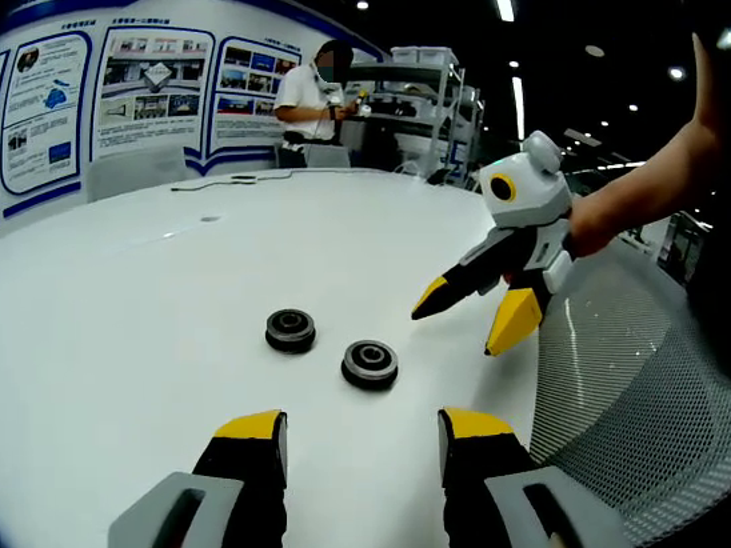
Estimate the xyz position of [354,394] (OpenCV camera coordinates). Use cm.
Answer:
(-0.8, 8.9, 19.6)

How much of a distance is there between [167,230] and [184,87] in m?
1.972

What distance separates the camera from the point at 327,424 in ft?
0.550

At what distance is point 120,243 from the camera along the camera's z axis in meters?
0.354

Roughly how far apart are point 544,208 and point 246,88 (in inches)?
103.80

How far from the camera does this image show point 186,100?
1538mm

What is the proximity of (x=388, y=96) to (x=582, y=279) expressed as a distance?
270.0 centimetres

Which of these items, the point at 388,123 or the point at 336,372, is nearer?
the point at 336,372

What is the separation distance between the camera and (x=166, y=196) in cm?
65.8

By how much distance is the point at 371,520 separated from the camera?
11.0 cm

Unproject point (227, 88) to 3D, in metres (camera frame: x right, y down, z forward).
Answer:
(-1.143, -1.569, 1.780)

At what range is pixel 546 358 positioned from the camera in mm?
262

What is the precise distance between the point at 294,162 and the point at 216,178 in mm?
742

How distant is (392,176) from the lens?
1.619 m

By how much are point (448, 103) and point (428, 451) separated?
320.6cm

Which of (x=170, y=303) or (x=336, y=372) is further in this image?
(x=170, y=303)

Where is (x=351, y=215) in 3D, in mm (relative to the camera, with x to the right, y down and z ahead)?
(-32, -137, 649)

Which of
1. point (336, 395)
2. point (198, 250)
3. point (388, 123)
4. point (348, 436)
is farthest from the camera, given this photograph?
point (388, 123)

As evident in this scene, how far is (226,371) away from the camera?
191 millimetres

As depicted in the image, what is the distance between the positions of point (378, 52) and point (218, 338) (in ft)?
13.896

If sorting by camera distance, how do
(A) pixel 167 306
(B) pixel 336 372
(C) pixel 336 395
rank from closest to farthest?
(C) pixel 336 395 → (B) pixel 336 372 → (A) pixel 167 306

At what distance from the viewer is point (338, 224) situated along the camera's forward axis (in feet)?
1.865

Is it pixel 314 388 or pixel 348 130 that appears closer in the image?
pixel 314 388
